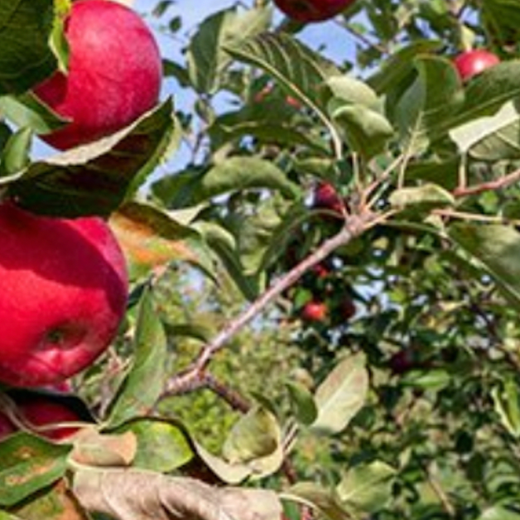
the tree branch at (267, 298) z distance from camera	106 centimeters.
